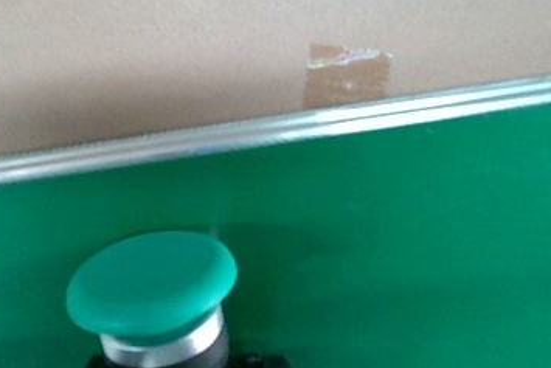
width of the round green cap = 3.8 cm
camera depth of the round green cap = 13.6 cm
